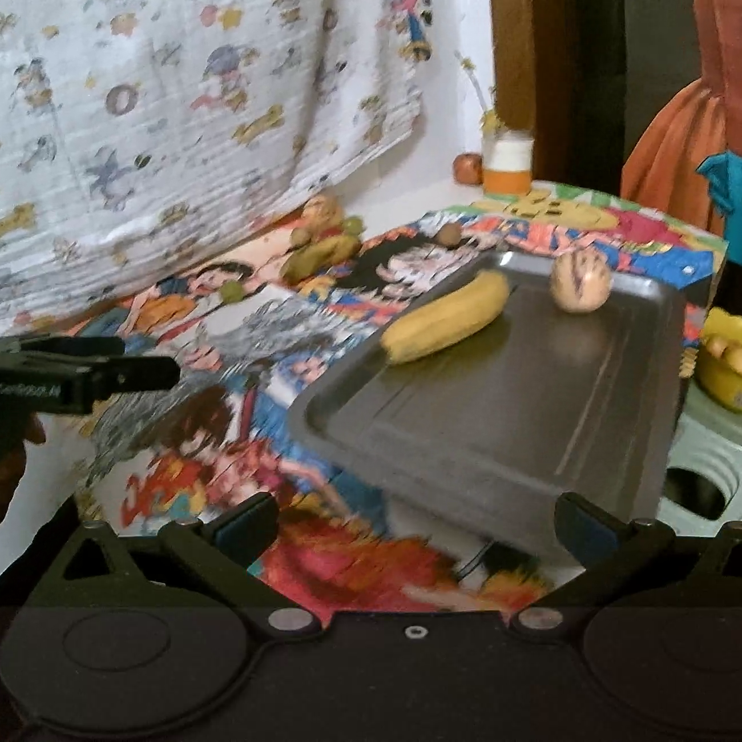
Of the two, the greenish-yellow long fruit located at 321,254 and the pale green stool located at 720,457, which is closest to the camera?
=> The greenish-yellow long fruit
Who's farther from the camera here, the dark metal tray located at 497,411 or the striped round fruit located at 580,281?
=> The striped round fruit
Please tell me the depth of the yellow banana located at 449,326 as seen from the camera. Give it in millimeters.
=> 281mm
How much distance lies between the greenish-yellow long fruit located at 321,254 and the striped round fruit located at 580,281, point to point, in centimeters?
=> 25.4cm
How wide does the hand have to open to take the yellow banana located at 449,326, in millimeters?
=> 33mm
